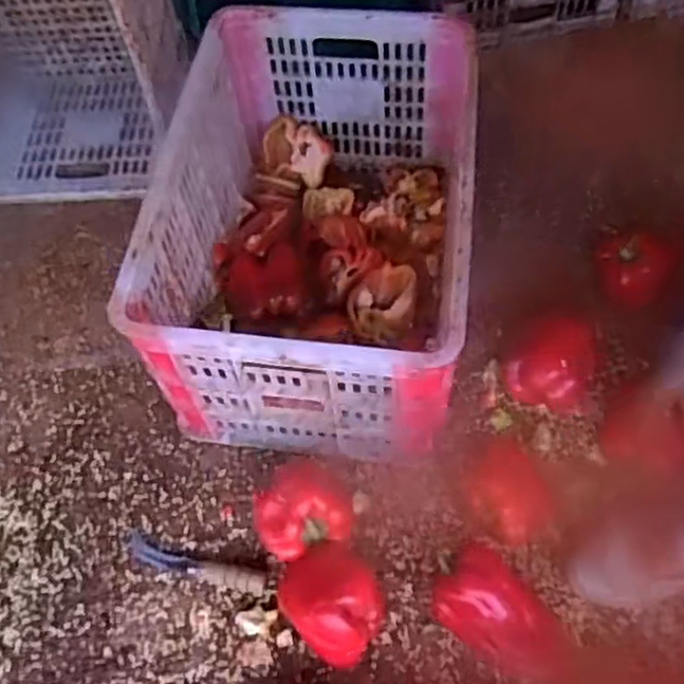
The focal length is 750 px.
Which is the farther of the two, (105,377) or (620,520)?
(105,377)

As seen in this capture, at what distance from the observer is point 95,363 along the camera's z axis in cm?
107.6

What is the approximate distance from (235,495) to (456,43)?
66.5 cm

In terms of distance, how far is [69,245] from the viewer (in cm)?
118.8

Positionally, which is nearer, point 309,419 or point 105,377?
point 309,419

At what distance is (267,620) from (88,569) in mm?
233

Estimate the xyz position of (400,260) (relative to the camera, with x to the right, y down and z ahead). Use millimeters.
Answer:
(86, -124, 1111)

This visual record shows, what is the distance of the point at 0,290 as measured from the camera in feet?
3.798

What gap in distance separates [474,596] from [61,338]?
676 millimetres

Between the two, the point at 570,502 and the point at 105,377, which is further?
the point at 105,377

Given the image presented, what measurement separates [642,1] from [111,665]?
1362 mm

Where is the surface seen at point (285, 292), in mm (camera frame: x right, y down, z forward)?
(-73, -67, 973)

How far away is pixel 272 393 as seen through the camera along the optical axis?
830 millimetres

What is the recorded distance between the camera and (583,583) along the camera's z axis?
88.0cm

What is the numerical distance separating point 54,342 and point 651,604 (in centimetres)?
85.6

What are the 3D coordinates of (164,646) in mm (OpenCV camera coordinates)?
(-204, 346, 895)

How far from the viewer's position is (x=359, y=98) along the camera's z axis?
3.631ft

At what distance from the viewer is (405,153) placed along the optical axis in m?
1.179

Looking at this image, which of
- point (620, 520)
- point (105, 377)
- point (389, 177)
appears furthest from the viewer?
point (389, 177)

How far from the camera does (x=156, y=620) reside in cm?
90.8

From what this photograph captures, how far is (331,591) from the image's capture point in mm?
820

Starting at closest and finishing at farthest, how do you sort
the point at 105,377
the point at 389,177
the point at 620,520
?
the point at 620,520 → the point at 105,377 → the point at 389,177

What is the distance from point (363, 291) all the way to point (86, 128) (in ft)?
2.146
